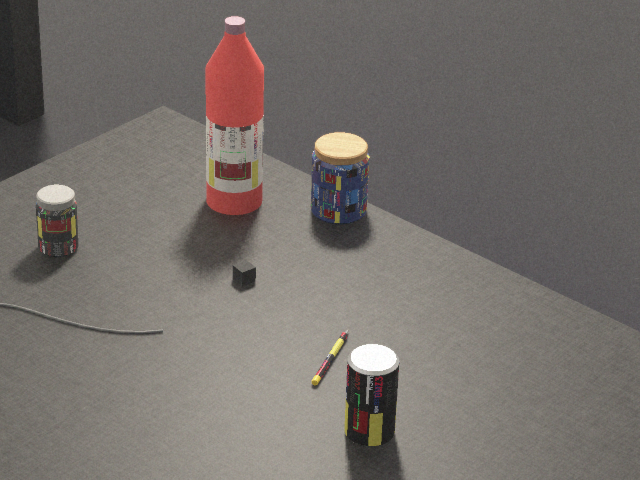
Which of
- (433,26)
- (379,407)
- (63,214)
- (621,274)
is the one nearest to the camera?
(379,407)

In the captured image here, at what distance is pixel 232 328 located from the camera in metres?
2.581

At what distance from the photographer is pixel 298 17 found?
5.519 metres

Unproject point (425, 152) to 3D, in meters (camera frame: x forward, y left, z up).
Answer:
(4.840, -0.280, 0.232)

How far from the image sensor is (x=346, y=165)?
2768mm

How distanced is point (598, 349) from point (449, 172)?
221.7 centimetres

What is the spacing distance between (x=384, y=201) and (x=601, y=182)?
0.579 metres

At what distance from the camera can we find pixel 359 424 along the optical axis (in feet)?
7.690

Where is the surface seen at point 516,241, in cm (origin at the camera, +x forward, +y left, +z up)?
(447.8, -48.2, -0.4)

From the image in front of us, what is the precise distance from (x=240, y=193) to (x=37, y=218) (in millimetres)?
321

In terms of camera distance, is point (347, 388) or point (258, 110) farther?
point (258, 110)

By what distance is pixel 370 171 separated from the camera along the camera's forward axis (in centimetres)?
474.7

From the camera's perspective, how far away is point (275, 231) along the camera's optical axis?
2.802 meters

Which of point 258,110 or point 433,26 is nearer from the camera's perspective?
point 258,110

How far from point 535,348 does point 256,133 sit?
0.554m

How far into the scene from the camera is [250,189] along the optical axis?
282.5 cm

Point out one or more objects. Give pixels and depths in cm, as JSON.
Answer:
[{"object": "pen", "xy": [330, 358], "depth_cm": 251.2}, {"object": "block", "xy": [244, 273], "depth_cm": 266.2}]

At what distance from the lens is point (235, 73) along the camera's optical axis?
271.4 centimetres
